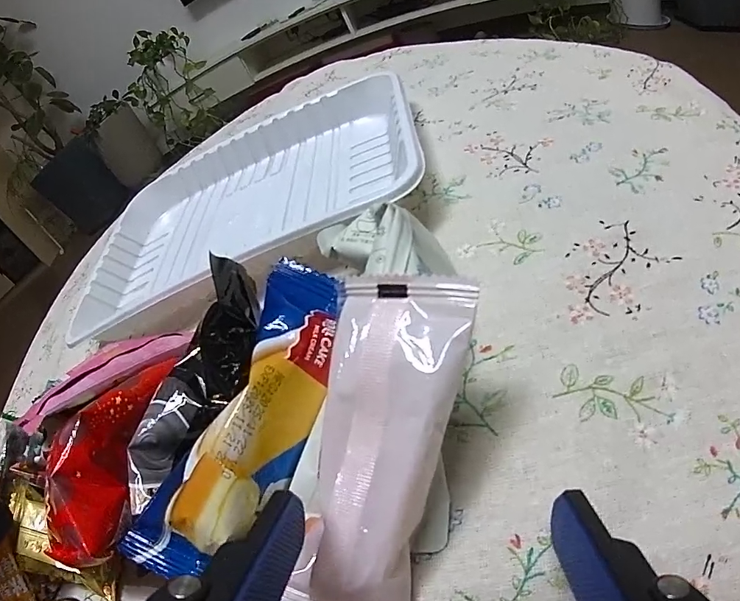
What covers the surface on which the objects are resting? A tablecloth with a floral pattern.
How much extra distance from the camera does the pale green packet at x=395, y=239 have compared with the pale pink packet at x=383, y=438? Roughly is fine. Use a full sentence. The difference in camera distance, the pale green packet at x=395, y=239 minus the pale pink packet at x=383, y=438, is 5 cm.
How far does the floral cloth at x=645, y=283 lie from the point of view of this shot? Roughly is fine. Use a full sentence. Measured from the camera, the floral cloth at x=645, y=283 is 15 cm away.
What's the camera depth reading for the tray at x=247, y=195? Roughly is fine. Use a full sentence. In this image, the depth of the tray at x=247, y=195 is roughly 36 cm.
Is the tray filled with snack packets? No, the tray is empty.
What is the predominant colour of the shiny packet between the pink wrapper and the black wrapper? The packet is predominantly red.
does the black packet at x=218, y=342 sit further than 8 cm away from the lens
Answer yes or no. Yes
